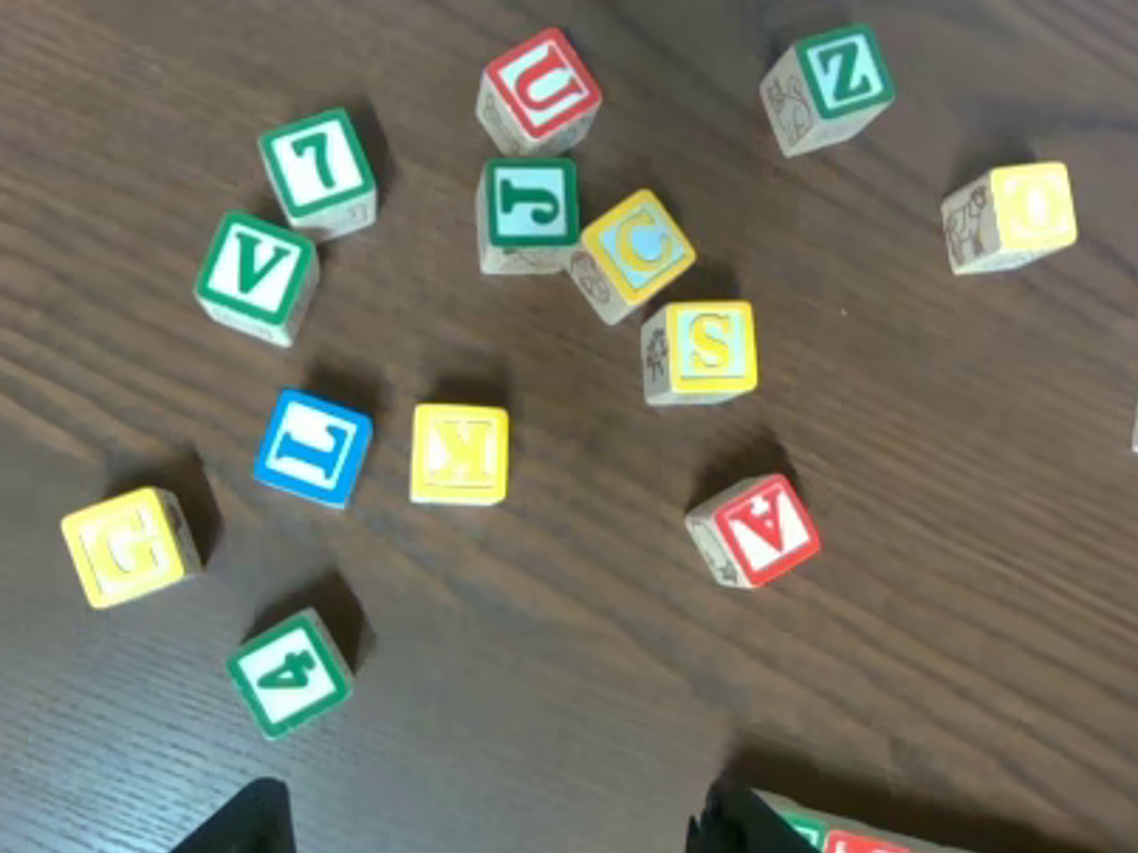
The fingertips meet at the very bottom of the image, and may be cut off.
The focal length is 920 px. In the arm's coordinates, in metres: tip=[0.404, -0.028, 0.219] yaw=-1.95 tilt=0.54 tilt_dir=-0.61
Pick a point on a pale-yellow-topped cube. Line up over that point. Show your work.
Pale-yellow-topped cube: at (131, 549)
Going straight down, the gripper lands at: (393, 649)
Offset right in the picture ≈ -0.082 m
Offset up in the picture ≈ 0.032 m
Picture right, in the arm's axes = (cos(yaw), sin(yaw)) = (cos(-1.95), sin(-1.95)) = (-0.370, -0.929)
Picture up, in the arm's axes = (-sin(yaw), cos(yaw)) = (0.929, -0.370)
Move = offset right × picture right + offset up × picture up = -0.082 × (-0.370, -0.929) + 0.032 × (0.929, -0.370) = (0.060, 0.064) m
Goal = tip + move = (0.404, -0.028) + (0.060, 0.064) = (0.464, 0.036) m
Length of the move = √(0.060² + 0.064²) = 0.088 m
Already lined up (within 0.02 m)? 0.088 ≥ 0.02, so no
